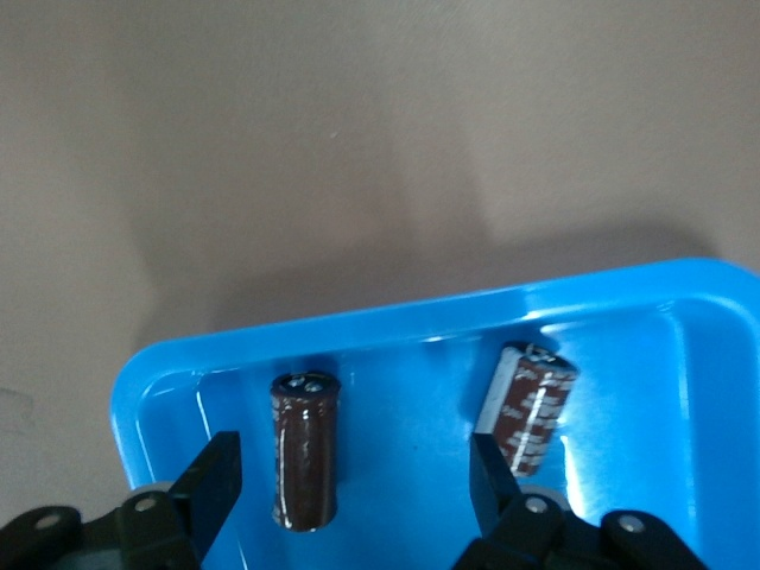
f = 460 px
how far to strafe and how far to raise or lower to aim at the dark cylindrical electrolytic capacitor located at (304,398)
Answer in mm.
left: 21 mm, then up: 18 mm
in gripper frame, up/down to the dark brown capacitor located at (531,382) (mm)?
up: 28 mm
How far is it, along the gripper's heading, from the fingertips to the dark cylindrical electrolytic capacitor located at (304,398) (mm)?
18 mm
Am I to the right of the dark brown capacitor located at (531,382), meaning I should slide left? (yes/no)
no
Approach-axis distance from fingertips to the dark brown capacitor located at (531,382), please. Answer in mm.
6 mm
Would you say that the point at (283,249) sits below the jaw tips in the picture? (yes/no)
no
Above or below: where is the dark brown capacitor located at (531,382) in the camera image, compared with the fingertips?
above
